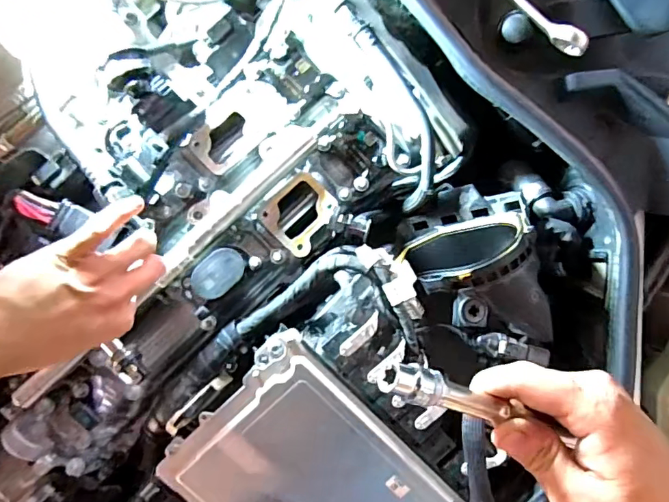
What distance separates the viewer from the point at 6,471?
0.499 meters

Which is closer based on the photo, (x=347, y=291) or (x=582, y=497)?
(x=582, y=497)

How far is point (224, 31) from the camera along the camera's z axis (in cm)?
47.1

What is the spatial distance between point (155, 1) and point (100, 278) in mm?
325

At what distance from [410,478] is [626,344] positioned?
8.41 inches

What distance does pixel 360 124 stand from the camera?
1.599 ft

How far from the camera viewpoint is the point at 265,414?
0.416 meters

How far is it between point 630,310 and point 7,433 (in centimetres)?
53.5

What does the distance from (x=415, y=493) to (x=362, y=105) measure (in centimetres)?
36.6

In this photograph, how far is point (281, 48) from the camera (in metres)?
0.491

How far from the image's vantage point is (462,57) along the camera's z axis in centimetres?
37.4

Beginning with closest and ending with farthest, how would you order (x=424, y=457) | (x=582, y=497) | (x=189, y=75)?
1. (x=582, y=497)
2. (x=424, y=457)
3. (x=189, y=75)

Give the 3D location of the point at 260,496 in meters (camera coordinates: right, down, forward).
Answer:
(-0.058, 0.208, 0.437)

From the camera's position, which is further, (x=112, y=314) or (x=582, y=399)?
(x=112, y=314)

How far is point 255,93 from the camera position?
0.494 meters

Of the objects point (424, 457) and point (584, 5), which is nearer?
point (584, 5)

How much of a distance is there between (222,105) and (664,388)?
0.504 metres

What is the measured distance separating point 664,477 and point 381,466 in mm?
248

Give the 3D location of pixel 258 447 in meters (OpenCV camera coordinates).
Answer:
(-0.059, 0.162, 0.425)

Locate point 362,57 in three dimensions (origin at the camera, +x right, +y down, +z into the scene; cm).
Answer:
(3.0, -19.2, 47.8)

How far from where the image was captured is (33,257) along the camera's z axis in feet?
1.190

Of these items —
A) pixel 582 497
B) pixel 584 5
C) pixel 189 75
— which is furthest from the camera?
pixel 189 75

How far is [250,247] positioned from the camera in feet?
1.658
